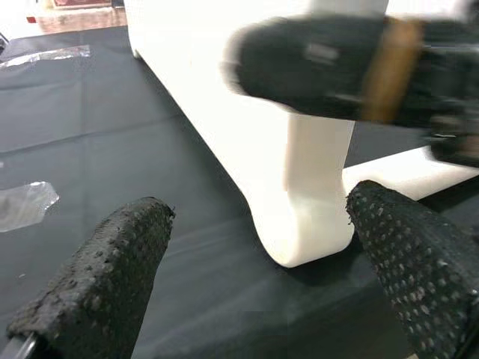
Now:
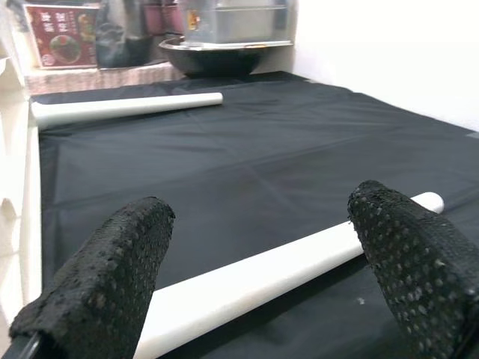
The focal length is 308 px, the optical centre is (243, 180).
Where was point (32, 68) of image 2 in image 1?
[45, 8]
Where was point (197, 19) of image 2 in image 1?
out of view
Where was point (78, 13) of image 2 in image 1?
out of view
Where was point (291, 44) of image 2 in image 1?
out of view
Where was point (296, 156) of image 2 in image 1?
hidden
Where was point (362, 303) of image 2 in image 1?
hidden
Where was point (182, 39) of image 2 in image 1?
out of view
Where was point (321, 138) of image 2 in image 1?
hidden
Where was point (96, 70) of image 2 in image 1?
[111, 9]
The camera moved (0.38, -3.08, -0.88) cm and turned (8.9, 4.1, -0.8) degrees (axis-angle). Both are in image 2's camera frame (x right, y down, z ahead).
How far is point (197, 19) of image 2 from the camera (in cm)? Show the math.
In image 1: out of view, so can't triangulate
Depth ≈ 90.6 cm
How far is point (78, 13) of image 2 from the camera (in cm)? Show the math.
In image 1: out of view, so can't triangulate
Depth ≈ 99.7 cm
